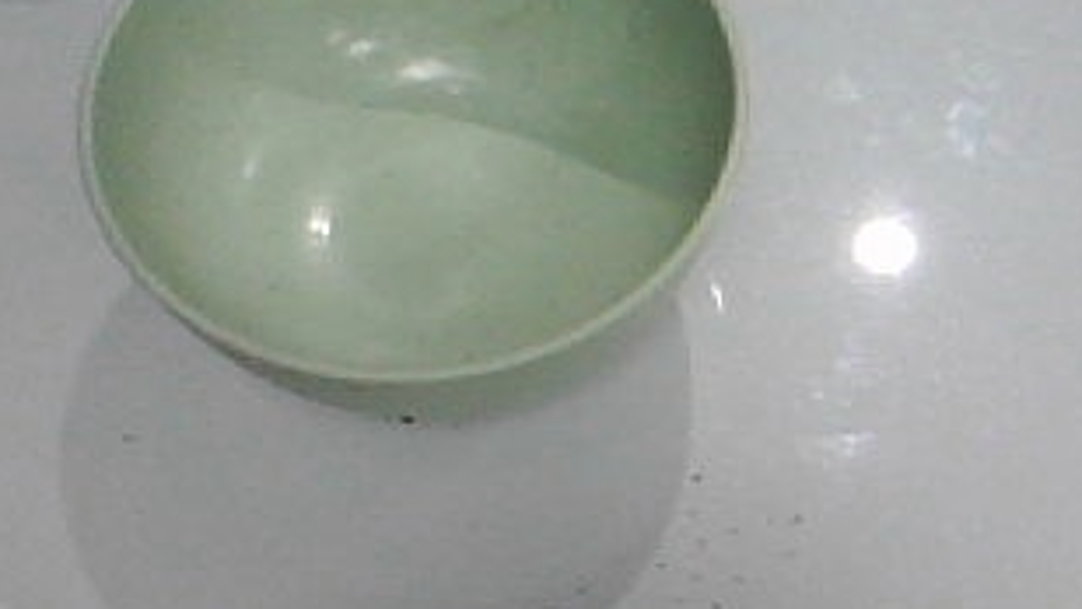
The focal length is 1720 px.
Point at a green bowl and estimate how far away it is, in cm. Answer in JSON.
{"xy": [411, 113], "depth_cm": 40.6}
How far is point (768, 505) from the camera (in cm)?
37.2
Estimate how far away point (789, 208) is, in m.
0.41
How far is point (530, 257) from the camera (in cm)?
39.1
